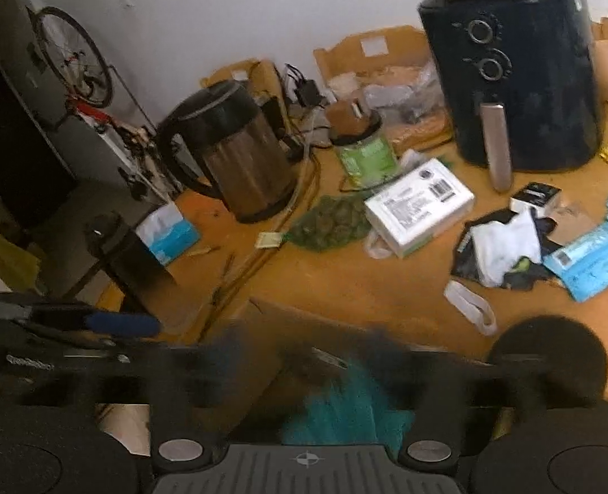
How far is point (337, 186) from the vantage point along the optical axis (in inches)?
30.25

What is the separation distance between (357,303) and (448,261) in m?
0.13

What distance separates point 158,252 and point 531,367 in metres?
0.81

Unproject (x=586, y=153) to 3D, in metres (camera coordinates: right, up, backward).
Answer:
(0.407, 0.130, -0.502)

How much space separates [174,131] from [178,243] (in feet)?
0.76

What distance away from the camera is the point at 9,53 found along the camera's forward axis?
316.7 cm

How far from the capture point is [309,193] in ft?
2.61

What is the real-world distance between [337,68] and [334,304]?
2.458 ft

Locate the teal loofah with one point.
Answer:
(346, 406)

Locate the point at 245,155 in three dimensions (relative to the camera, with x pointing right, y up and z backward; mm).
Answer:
(-103, 159, -727)

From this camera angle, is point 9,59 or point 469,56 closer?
point 469,56

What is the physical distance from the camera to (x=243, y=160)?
730 millimetres

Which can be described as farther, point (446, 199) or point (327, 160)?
point (327, 160)

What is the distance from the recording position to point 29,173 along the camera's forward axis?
13.094 ft

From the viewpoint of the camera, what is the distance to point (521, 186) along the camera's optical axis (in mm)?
555

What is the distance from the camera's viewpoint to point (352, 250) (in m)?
0.62

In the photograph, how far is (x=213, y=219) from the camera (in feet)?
2.92

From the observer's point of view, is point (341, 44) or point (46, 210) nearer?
point (341, 44)
